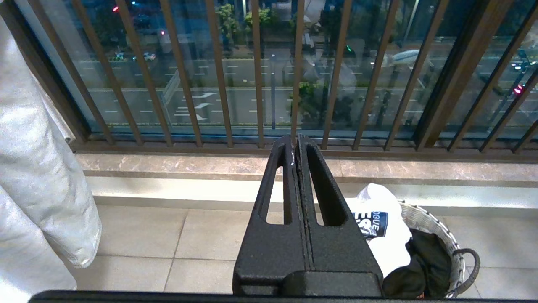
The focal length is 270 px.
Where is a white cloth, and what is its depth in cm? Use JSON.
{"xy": [376, 209], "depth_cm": 81.1}
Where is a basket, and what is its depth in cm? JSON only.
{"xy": [419, 220], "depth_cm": 91.4}
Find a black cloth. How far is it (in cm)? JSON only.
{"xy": [421, 278], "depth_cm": 76.9}
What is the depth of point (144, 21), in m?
0.802
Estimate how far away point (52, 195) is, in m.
0.610
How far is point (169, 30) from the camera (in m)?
0.805
